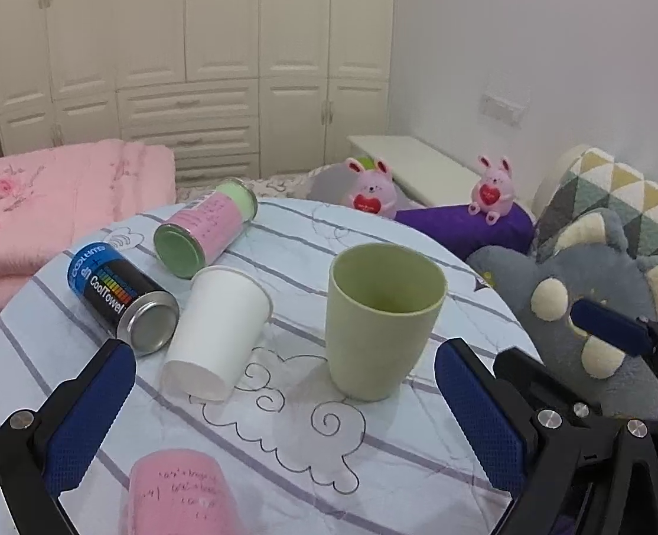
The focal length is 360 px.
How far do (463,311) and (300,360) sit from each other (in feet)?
0.581

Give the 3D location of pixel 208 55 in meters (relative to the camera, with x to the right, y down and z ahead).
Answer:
(-0.605, -1.096, 1.587)

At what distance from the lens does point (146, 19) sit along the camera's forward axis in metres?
1.355

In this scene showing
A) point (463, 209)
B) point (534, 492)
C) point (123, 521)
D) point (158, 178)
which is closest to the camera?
point (534, 492)

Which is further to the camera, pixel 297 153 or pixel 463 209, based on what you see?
pixel 297 153

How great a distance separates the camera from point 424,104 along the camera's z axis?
169.7cm

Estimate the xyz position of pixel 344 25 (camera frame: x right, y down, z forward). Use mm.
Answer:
(123, -1333, 1705)

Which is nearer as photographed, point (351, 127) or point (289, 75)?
point (289, 75)

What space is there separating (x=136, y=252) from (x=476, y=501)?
1.390 ft

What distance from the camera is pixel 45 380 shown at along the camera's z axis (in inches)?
8.94

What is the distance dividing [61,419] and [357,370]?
0.654 ft

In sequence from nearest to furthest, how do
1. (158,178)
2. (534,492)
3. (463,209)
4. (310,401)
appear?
(534,492), (310,401), (463,209), (158,178)

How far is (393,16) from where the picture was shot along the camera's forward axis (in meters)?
1.739

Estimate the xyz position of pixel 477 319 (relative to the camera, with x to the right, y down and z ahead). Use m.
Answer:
(0.152, 0.054, 0.349)

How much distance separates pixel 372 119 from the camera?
2.086 m

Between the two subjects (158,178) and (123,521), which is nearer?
(123,521)

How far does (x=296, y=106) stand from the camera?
1.905 meters

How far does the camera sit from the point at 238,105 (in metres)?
1.798

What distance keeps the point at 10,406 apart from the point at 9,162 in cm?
139.3

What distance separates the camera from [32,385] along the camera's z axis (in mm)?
219

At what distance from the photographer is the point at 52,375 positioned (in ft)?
0.768

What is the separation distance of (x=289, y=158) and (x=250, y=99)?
1.395ft

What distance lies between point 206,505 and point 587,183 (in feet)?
3.290
